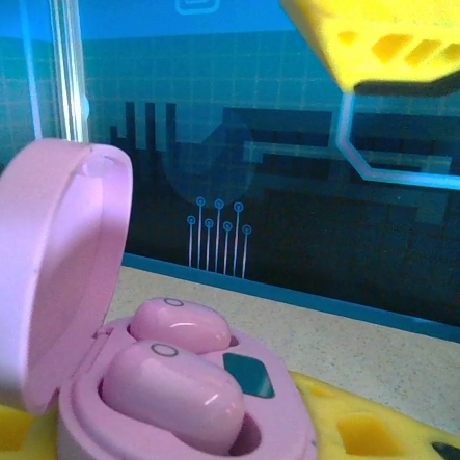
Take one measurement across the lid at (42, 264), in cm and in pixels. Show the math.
Actual size ≈ 3.5 cm
Endpoints: (8, 404), (73, 142)
Apparent size = √((73 − 8)² + (404 − 142)²) = 270 px
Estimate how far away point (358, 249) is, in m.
0.638
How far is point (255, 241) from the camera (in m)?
0.718
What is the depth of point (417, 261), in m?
0.602
